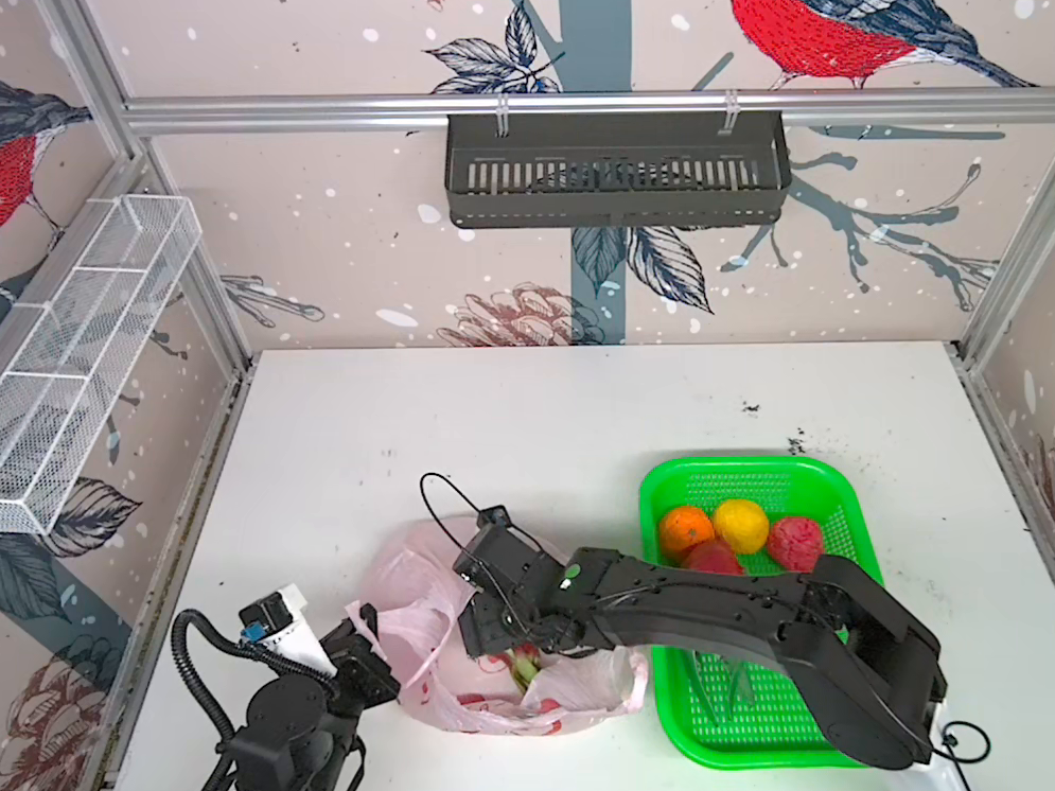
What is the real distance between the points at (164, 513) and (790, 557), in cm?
86.8
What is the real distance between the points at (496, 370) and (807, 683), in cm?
85.4
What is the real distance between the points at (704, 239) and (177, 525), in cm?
87.5
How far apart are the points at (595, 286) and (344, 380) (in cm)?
42.9
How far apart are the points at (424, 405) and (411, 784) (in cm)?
55.9
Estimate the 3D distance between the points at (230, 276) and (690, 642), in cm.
92.8
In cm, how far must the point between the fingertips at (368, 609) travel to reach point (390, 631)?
3.2
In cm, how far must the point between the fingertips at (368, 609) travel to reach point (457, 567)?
13.2
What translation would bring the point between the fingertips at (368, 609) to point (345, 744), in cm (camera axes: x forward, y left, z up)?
-12.7, -1.3, -8.5
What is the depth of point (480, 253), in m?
1.16
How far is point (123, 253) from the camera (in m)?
0.93
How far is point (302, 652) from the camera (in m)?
0.68
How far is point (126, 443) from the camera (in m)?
1.00
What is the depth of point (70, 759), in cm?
86.4
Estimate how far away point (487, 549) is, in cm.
70.1
